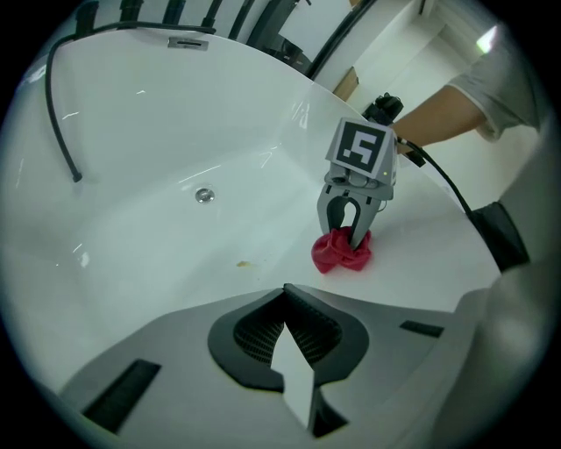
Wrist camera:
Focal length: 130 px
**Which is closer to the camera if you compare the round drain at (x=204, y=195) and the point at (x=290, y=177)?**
The round drain at (x=204, y=195), it seems.

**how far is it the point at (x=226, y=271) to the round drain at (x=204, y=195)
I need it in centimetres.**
I get 28cm.

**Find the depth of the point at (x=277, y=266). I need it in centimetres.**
The depth is 39cm.

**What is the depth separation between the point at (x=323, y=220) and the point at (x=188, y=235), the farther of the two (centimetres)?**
Looks like 13cm.

